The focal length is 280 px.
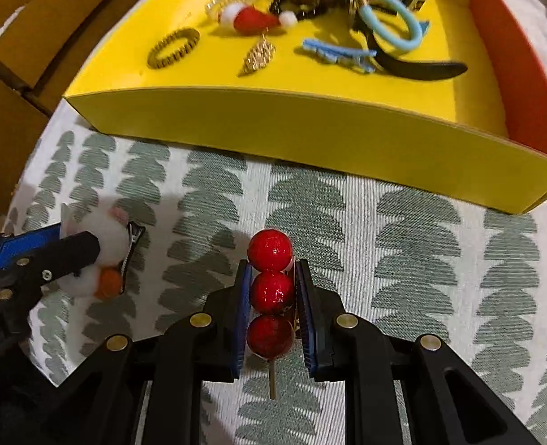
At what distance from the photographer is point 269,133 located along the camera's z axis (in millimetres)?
134

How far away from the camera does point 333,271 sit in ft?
0.466

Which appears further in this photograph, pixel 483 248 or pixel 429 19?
pixel 429 19

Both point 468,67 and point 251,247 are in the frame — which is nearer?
point 251,247

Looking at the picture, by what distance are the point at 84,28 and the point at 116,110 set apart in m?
0.892

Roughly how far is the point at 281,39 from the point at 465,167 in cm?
16.9

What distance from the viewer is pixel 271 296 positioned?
106mm

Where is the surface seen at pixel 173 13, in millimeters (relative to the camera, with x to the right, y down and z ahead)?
(-109, -223, 222)

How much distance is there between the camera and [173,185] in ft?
0.600

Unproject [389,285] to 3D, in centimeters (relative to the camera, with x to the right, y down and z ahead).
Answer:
(5.9, 3.3, 13.2)

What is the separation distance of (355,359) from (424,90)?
164 mm

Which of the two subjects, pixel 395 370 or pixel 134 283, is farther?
pixel 134 283

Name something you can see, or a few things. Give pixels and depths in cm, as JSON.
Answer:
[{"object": "red three-bead pin", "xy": [272, 293], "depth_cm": 10.6}, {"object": "fluffy white hair clip", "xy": [109, 257], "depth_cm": 13.4}]

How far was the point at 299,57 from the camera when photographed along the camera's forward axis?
17.5cm

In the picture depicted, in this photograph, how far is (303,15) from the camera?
0.187 m

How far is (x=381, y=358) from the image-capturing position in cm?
6.3

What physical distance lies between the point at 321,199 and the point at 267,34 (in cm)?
15.1

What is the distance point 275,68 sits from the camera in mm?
176
